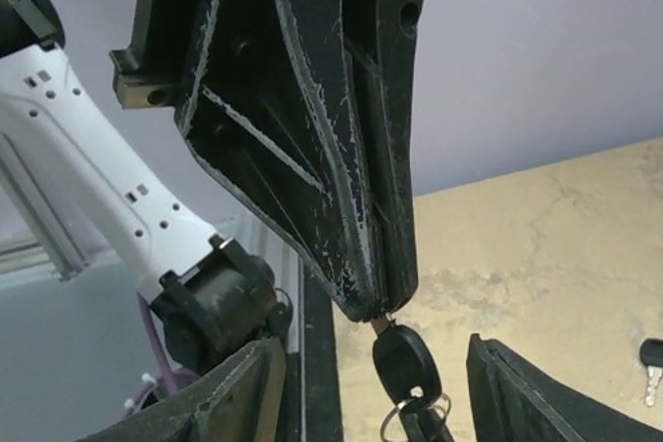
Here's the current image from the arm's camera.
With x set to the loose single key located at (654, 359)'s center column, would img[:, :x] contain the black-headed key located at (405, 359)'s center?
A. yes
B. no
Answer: A
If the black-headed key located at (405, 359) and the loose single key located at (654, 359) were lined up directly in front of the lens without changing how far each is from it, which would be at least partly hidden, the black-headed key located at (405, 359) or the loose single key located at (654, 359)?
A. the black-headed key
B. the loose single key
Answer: B
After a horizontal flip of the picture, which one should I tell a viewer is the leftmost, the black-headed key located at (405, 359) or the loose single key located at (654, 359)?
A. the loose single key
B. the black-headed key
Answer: A
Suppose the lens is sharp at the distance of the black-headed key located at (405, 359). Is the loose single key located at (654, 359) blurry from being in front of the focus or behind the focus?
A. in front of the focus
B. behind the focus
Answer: B
